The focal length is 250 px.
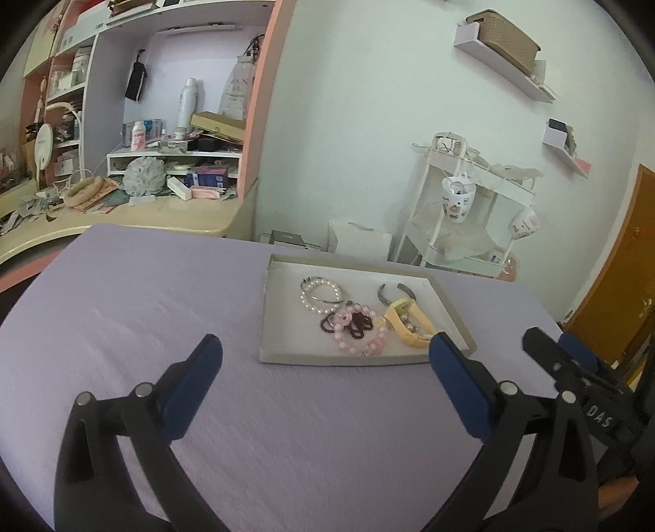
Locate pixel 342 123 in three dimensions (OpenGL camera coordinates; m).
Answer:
(0.055, 0.486, -0.750)

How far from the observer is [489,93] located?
2.186 feet

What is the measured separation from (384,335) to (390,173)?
71.4cm

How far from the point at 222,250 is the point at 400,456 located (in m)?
0.398

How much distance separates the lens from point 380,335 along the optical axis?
1.030 ft

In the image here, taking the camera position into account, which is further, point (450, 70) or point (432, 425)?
point (450, 70)

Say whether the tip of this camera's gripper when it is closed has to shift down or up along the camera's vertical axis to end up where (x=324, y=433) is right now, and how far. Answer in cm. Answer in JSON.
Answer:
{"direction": "down", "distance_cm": 12.3}

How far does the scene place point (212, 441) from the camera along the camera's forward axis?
0.548 feet

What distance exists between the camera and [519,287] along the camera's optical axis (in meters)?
0.563

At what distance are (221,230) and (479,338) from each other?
0.529m

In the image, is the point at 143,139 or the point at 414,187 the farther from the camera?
the point at 414,187

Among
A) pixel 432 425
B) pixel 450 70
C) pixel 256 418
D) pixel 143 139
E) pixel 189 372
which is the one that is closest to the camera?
pixel 189 372

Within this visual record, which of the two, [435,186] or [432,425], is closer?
[432,425]

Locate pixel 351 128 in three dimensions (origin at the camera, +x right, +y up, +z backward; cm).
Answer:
(8.5, 47.4, -76.3)

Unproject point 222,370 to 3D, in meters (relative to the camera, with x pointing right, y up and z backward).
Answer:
(-0.108, -0.109, -0.233)

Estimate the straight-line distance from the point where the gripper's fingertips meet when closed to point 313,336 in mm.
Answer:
178

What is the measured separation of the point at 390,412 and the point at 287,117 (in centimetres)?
84.1

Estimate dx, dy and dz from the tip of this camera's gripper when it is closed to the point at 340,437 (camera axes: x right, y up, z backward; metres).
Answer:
(0.014, -0.128, -0.070)

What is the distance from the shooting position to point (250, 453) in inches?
6.63

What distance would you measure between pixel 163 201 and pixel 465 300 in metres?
0.744

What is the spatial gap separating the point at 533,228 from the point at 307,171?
81.2 centimetres

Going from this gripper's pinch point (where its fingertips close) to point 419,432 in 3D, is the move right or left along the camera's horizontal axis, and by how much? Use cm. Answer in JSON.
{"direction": "right", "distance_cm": 10.0}

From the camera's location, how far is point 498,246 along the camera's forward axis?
973mm

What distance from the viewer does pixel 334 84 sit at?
2.191 ft

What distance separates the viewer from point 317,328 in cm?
31.3

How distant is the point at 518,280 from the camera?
122.9 centimetres

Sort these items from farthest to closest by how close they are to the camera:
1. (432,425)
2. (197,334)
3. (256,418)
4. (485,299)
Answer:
1. (485,299)
2. (197,334)
3. (432,425)
4. (256,418)
